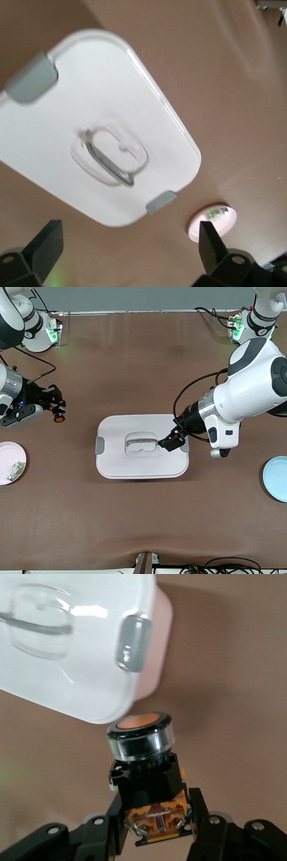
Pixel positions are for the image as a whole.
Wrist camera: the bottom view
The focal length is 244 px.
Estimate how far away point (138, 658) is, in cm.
29.6
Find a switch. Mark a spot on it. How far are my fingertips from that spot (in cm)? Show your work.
Where the fingertips would meet: at (160, 799), depth ≈ 16.4 cm
Switch: at (142, 748), depth ≈ 11.8 cm
Forward = object depth - fingertip depth = 11.8 - 16.4 = -4.6 cm
Right of the fingertips ≈ -0.5 cm
Down from the fingertips ≈ -4.2 cm
Straight-line distance = √(forward² + right² + down²) = √((-4.6)² + (-0.5)² + (-4.2)²) = 6.2 cm
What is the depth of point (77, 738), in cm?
54.4
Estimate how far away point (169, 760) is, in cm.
13.0
